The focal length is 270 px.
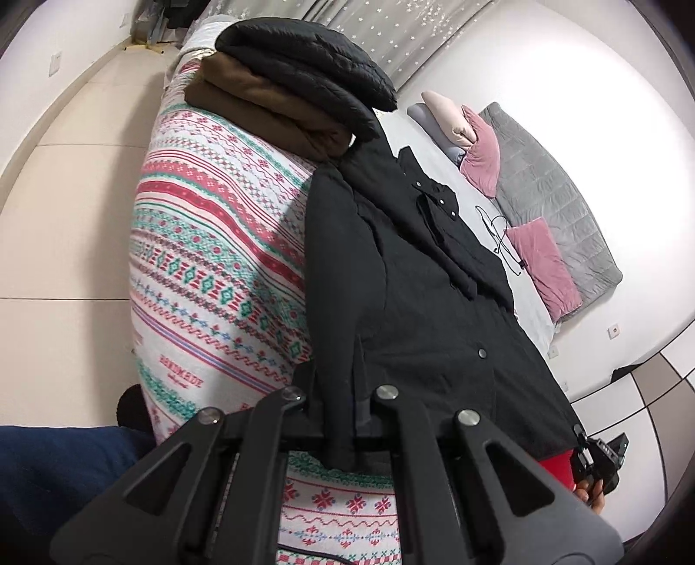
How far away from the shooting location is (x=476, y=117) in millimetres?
1448

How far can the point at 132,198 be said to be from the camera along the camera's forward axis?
57.8 cm

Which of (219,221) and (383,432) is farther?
(219,221)

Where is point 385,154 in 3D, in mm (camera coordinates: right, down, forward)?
(88, -221, 459)

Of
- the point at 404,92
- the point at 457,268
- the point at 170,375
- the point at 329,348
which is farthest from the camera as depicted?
the point at 404,92

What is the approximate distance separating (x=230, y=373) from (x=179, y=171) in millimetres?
205

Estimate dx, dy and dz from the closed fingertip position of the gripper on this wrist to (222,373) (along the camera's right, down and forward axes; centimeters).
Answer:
(-7.7, 3.2, 2.6)

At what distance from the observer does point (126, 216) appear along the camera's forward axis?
547 millimetres

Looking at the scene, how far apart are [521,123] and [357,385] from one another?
2.461 meters

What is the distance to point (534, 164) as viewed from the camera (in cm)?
148.8

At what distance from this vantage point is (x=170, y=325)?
161 mm

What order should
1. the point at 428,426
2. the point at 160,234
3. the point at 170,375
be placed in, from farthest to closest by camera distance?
the point at 160,234 > the point at 170,375 > the point at 428,426

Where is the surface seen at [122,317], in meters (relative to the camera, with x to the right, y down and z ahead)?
(-0.495, 0.103, 0.454)

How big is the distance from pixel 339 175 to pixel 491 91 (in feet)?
7.982

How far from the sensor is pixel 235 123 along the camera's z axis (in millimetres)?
315

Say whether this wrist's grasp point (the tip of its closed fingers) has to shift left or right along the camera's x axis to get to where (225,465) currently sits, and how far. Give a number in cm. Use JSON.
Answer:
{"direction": "left", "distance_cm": 3.2}

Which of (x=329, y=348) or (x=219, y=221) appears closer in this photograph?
(x=329, y=348)

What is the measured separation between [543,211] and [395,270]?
1.862m

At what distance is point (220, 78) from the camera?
25.7 centimetres

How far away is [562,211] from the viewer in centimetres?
136.0

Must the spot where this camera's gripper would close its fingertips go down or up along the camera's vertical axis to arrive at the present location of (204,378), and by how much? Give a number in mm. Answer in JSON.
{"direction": "down", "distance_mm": 35}

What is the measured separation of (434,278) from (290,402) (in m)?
0.343

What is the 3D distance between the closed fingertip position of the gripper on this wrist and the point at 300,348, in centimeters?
8.8

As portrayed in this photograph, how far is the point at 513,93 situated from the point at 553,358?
2.223 m

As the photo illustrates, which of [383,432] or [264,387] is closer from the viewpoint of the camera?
[383,432]

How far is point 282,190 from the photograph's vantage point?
0.307 meters

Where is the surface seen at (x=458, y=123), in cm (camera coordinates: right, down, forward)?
(76.1, -94.5, 136.6)
